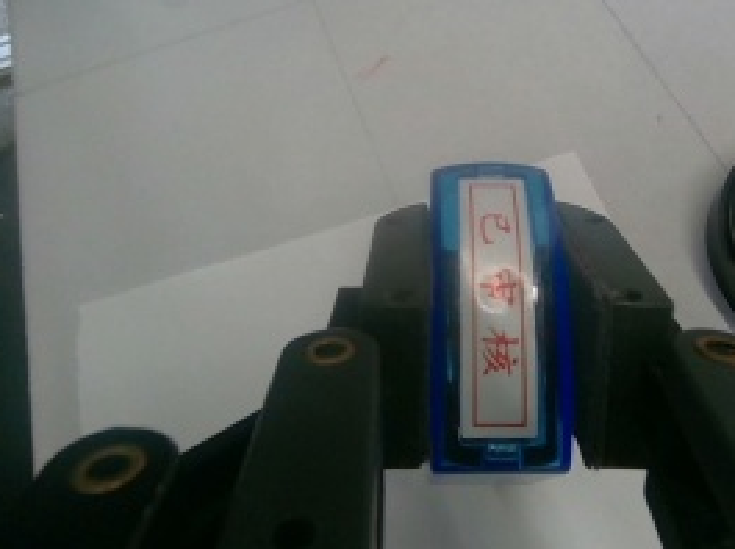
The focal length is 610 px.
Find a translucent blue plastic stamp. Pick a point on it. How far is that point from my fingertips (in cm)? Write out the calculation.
Where the fingertips would meet: pixel (482, 256), depth: about 11.2 cm
Translucent blue plastic stamp: pixel (497, 311), depth: about 8.4 cm
Ahead = object depth - fingertip depth = 8.4 - 11.2 = -2.8 cm
Right of the fingertips: about 0.0 cm
Down from the fingertips: about 0.6 cm
Distance = sqrt(ahead^2 + right^2 + down^2) = sqrt((-2.8)^2 + 0.0^2 + 0.6^2) = 2.9 cm
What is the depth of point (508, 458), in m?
0.081
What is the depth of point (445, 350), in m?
0.083
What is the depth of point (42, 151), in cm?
19.2
